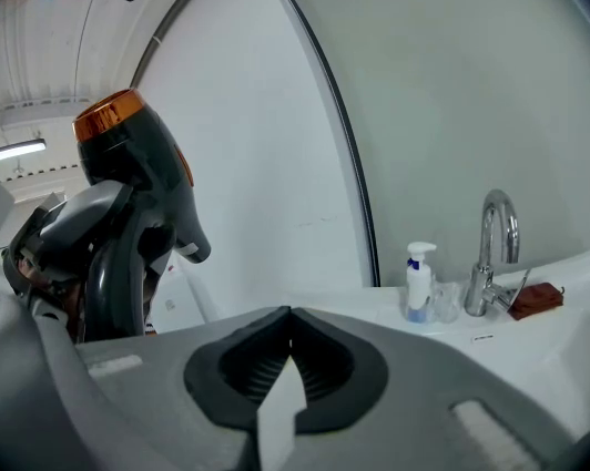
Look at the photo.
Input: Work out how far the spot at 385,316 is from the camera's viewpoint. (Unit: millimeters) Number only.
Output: 351
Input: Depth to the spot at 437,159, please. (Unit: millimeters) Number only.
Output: 364
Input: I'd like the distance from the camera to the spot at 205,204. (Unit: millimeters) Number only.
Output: 668
